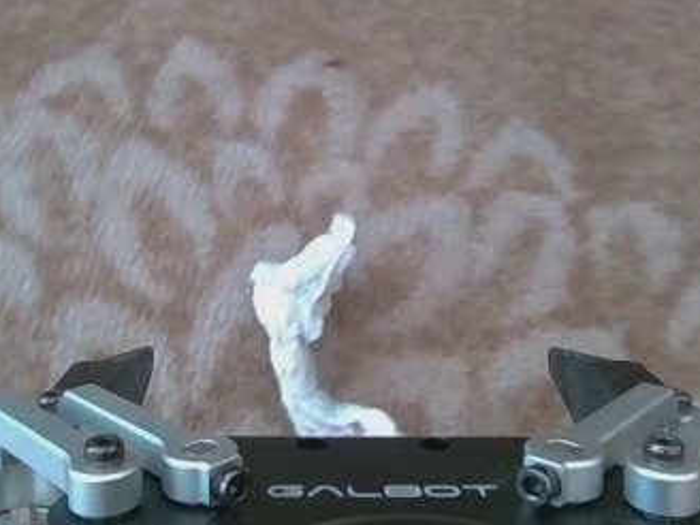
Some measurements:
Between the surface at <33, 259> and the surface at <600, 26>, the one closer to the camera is the surface at <33, 259>.
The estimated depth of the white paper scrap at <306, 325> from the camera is 24cm.
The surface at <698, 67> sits 37cm from the camera.
